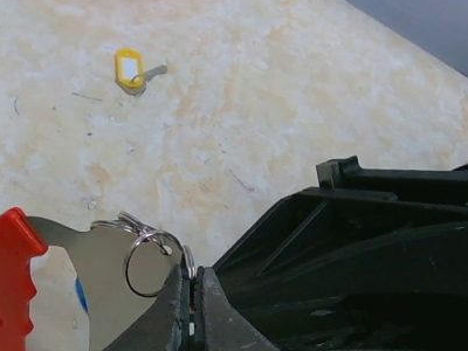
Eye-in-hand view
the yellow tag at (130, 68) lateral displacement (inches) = left by 2.2
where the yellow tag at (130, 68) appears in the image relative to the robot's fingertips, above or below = above
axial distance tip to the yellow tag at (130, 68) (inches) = 10.7
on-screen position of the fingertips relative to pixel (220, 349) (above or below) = above
